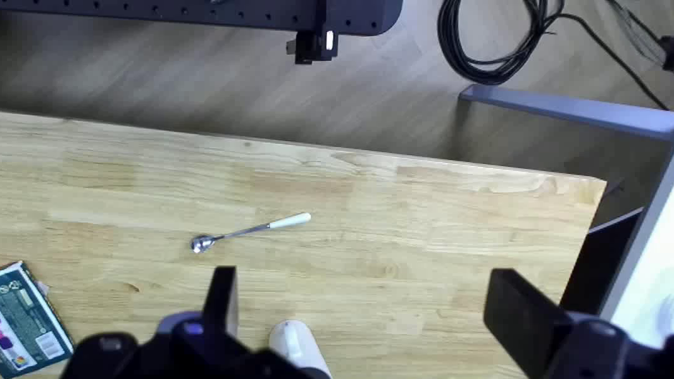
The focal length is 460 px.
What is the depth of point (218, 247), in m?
0.677
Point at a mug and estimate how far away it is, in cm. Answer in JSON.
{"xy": [301, 348], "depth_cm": 64.5}
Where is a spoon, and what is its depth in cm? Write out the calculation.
Pixel: (250, 230)
Edges: (190, 247), (309, 213)
Size in the image = √((309 - 190)² + (247 - 213)²) = 124 px
Real size ≈ 17.7 cm
Distance = focal length · real size / size in the image = 460 · 17.7 / 124 = 65.7 cm
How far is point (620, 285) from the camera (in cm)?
75.8
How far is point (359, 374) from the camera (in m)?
0.791
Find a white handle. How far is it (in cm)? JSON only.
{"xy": [290, 220], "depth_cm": 67.0}
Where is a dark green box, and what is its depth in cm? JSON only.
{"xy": [10, 321], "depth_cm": 65.1}
